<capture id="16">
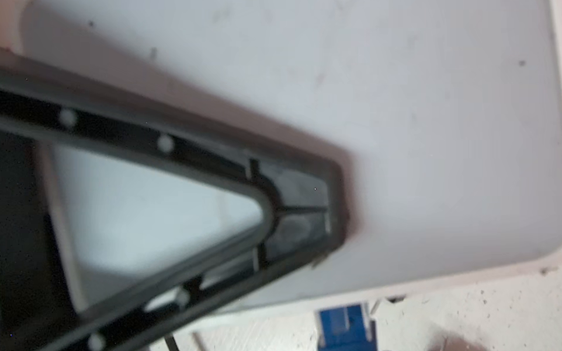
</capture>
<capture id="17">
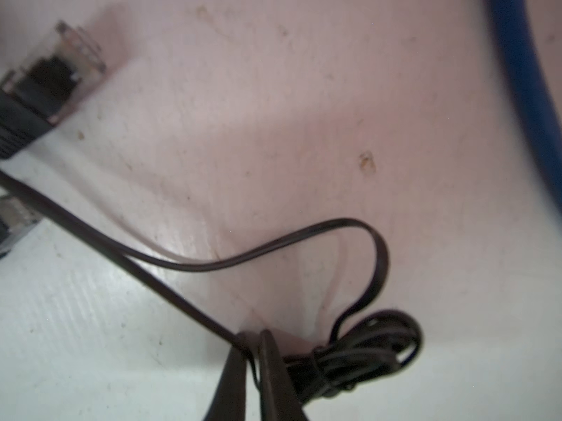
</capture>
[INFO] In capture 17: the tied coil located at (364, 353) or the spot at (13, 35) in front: spot at (13, 35)
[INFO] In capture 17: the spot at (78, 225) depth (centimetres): 7
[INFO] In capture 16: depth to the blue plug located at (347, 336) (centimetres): 9
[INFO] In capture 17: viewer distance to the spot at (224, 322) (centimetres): 9
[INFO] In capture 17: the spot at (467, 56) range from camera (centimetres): 8
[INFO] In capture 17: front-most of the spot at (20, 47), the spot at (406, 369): spot at (20, 47)
